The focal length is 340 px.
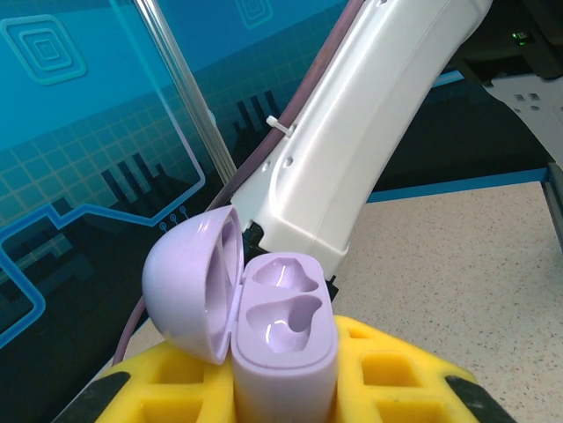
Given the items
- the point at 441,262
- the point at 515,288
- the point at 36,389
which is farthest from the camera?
the point at 36,389

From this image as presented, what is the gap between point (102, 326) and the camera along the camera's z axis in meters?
0.66

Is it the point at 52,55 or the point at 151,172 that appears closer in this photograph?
the point at 52,55

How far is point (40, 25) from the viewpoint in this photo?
2.063 ft

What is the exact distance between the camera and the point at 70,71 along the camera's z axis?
26.21 inches

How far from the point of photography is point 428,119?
2.263ft

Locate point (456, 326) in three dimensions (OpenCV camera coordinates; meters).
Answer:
(0.213, 0.141, 0.415)

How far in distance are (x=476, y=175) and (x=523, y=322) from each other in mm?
401

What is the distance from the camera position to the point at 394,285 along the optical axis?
0.52 metres

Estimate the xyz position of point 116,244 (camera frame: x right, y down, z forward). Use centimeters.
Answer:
(-34.0, 6.9, 70.2)

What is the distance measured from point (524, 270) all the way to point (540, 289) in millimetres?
38

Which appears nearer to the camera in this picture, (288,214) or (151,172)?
(288,214)

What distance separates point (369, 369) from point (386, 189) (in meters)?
0.79

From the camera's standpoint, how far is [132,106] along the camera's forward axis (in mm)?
768

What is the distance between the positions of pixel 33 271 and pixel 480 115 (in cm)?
85.2

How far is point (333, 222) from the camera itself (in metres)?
0.17

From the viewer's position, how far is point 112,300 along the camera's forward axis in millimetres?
682

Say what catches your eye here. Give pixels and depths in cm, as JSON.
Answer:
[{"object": "open case", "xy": [286, 308], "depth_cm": 7.2}]
